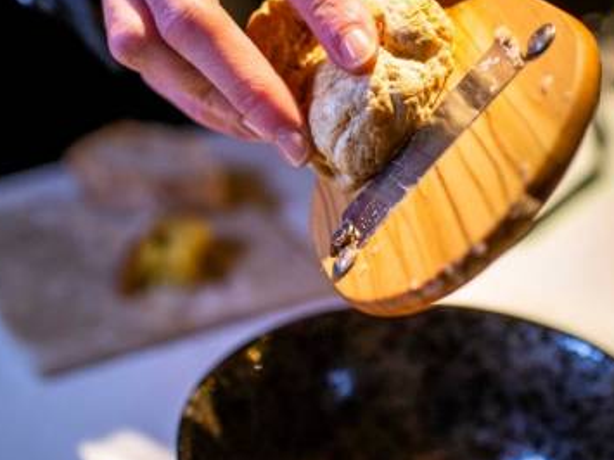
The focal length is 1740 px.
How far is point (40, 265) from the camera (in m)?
0.767
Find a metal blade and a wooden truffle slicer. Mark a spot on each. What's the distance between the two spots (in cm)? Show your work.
Metal blade: at (433, 142), depth ≈ 51.9 cm
Wooden truffle slicer: at (467, 159), depth ≈ 49.5 cm
Difference in the image plane ≈ 1.1 cm
Depth difference = 51.9 − 49.5 = 2.4 cm
Total distance = √(difference in the image plane² + depth difference²) = √(1.1² + 2.4²) = 2.6 cm
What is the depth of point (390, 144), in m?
0.527
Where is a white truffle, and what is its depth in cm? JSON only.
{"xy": [372, 94], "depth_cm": 52.2}
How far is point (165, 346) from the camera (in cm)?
72.0
